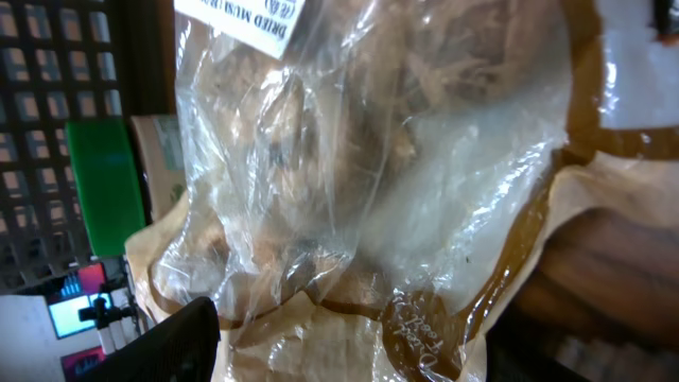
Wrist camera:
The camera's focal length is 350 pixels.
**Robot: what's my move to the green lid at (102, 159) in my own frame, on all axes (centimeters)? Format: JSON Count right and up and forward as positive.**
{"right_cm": -10.8, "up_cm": 1.8, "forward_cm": 7.6}

